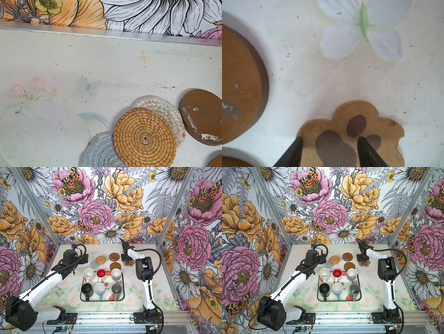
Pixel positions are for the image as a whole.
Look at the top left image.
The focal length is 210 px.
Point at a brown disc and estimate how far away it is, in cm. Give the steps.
Pixel: (206, 117)
Edges: (197, 89), (217, 145)
Span in the image = sqrt((217 - 197)**2 + (145 - 89)**2) = 59 px
Physical span ~ 11.1 cm
Distance = focal length * physical span / span in the image = 210 * 11.1 / 59 = 39.5 cm
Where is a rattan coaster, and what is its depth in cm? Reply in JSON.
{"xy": [145, 140], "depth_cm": 35.6}
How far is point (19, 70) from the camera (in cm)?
39.7
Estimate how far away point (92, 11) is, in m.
0.483
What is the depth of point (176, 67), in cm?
47.6
